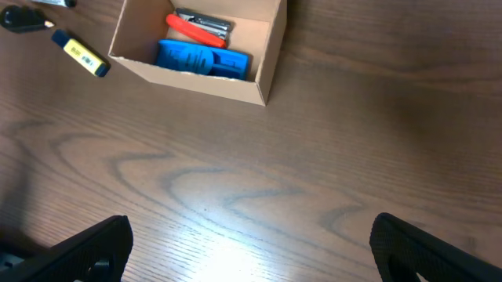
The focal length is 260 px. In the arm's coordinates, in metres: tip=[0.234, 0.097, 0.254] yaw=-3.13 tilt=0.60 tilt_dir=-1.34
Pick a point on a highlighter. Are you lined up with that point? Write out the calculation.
Highlighter: pixel (95, 65)
Where the gripper would land if lowered vertically: (277, 193)
Offset right in the picture ≈ -0.289 m
Offset up in the picture ≈ 0.199 m
Picture right, in the arm's axes = (cos(yaw), sin(yaw)) = (cos(-3.13), sin(-3.13)) = (-1.000, -0.012)
Picture up, in the arm's axes = (-sin(yaw), cos(yaw)) = (0.012, -1.000)
Move = offset right × picture right + offset up × picture up = -0.289 × (-1.000, -0.012) + 0.199 × (0.012, -1.000) = (0.291, -0.196) m
New position = tip + move = (0.234, 0.097) + (0.291, -0.196) = (0.525, -0.099) m
Distance to move = √(0.291² + (-0.196)²) = 0.351 m
Lined up (within 0.02 m)? 0.351 ≥ 0.02, so no
